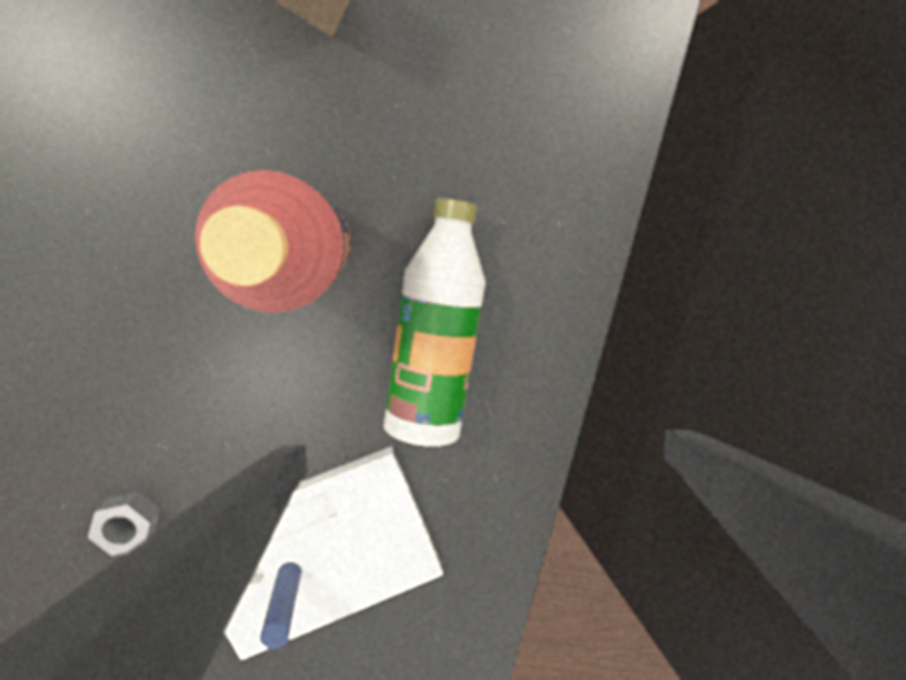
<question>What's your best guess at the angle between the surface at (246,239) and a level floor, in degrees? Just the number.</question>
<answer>0</answer>
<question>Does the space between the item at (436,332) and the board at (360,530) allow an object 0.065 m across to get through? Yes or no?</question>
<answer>No.</answer>
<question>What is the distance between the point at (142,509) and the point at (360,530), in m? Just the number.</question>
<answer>0.169</answer>
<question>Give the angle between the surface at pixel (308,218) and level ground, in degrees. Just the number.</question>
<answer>59</answer>
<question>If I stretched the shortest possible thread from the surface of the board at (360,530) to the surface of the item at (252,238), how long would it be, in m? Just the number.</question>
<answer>0.149</answer>
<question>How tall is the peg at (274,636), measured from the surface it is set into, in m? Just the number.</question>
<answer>0.067</answer>
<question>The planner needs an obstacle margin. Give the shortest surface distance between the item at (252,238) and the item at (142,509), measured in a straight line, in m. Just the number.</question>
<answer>0.206</answer>
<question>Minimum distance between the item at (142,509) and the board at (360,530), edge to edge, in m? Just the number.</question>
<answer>0.018</answer>
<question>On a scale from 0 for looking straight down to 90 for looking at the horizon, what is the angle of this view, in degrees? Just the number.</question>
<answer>16</answer>
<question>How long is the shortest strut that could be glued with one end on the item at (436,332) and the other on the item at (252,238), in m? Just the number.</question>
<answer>0.043</answer>
